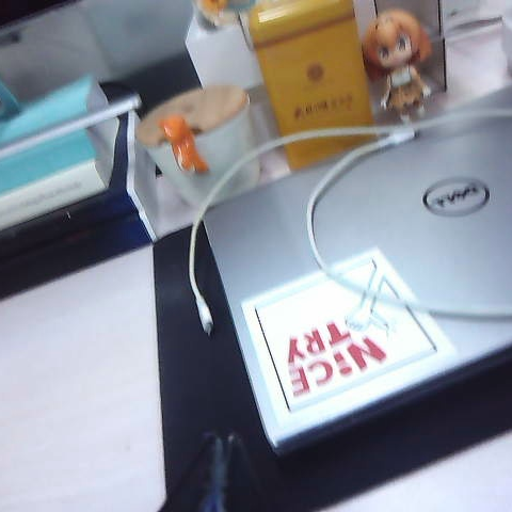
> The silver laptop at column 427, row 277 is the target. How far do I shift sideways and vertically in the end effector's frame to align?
right: 3.7in / down: 2.9in
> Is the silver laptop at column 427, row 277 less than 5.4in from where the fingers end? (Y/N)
N
